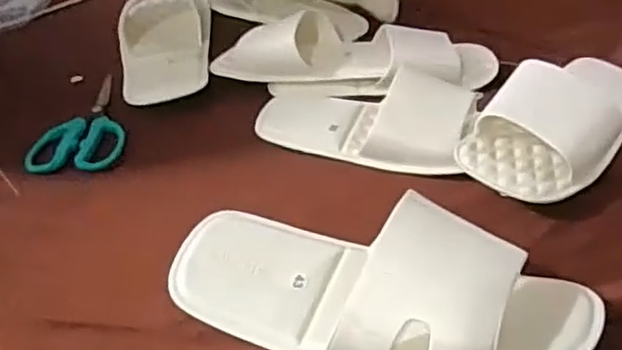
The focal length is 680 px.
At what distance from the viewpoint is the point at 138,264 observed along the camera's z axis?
0.58 metres

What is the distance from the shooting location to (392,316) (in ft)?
1.32

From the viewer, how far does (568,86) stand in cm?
56.5

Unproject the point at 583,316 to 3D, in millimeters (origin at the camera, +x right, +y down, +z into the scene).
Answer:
(166, 86, 411)

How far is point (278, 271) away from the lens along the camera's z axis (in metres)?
0.47

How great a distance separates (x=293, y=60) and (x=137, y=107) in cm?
16.7

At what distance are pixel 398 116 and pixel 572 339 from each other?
0.25 meters

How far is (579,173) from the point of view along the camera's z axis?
530 millimetres

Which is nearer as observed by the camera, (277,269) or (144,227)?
(277,269)

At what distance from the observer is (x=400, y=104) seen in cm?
58.9

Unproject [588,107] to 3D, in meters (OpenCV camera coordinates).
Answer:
(0.227, -0.056, 0.554)

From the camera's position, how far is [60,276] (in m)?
0.59

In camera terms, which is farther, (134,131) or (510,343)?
(134,131)

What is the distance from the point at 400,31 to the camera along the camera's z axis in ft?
2.33

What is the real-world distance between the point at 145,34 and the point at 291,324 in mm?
510

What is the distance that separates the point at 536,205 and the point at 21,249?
43.7 cm

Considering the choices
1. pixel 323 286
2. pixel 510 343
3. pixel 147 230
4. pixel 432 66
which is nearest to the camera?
pixel 510 343

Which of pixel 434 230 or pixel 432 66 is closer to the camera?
pixel 434 230

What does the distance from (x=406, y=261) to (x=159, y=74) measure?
1.399 feet

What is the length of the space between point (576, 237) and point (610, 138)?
10.2 cm

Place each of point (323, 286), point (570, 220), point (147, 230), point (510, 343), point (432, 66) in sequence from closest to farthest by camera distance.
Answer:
point (510, 343) < point (323, 286) < point (570, 220) < point (147, 230) < point (432, 66)

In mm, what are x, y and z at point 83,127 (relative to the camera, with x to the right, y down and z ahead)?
(-225, -47, 683)

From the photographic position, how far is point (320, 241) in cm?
48.8
